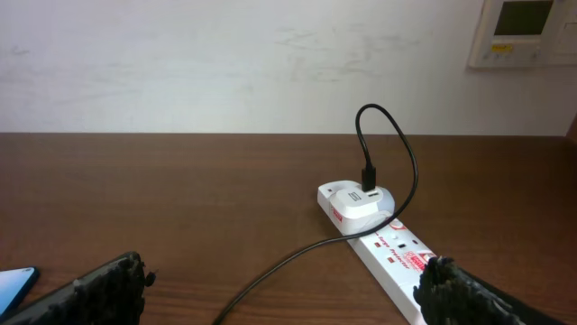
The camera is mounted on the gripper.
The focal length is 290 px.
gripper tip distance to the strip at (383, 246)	24.3 cm
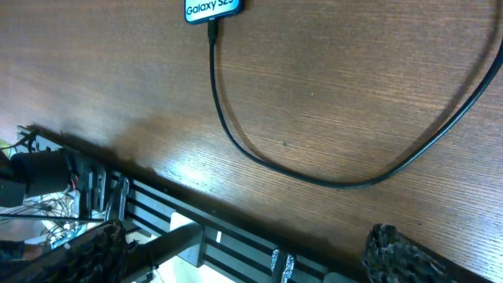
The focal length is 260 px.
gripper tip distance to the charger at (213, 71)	21.9 cm
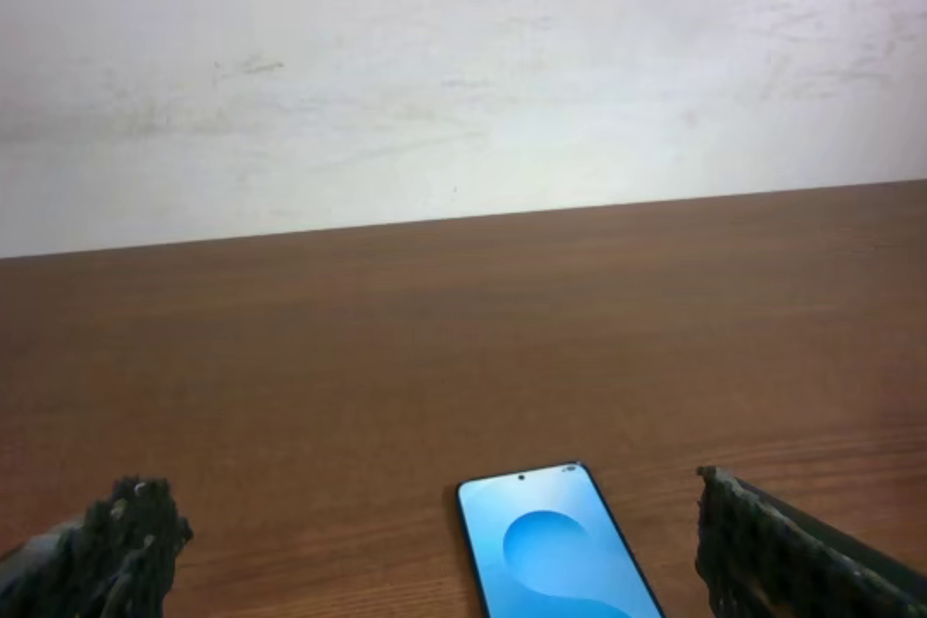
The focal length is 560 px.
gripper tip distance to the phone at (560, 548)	20.8 cm
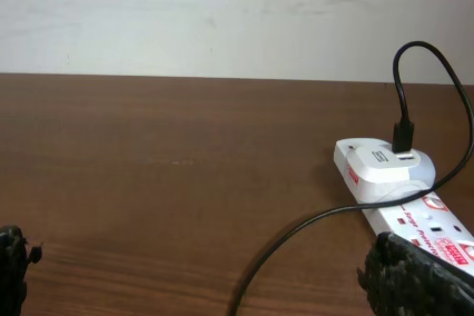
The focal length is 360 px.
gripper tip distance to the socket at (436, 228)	27.6 cm
